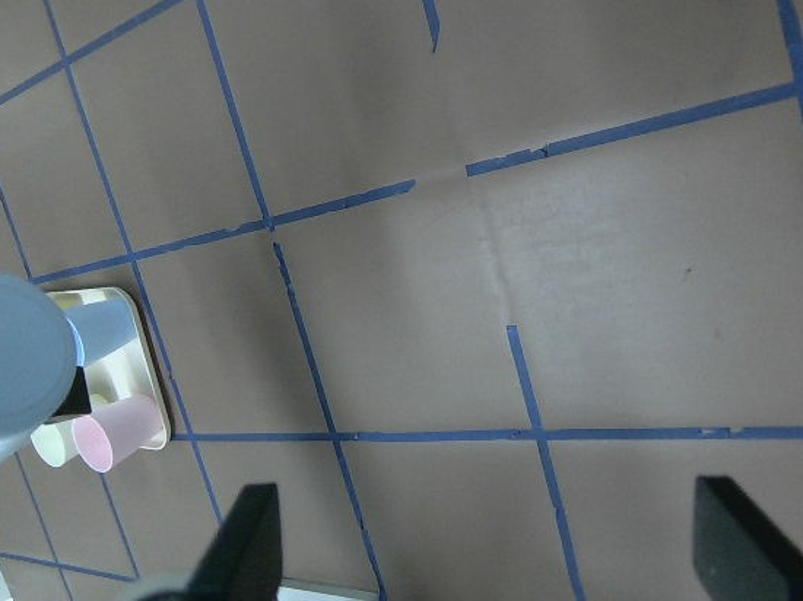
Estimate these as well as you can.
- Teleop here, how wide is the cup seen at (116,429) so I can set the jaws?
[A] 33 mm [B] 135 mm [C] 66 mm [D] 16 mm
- C
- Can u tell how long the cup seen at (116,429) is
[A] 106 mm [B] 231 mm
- A
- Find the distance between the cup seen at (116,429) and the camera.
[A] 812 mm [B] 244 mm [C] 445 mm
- A
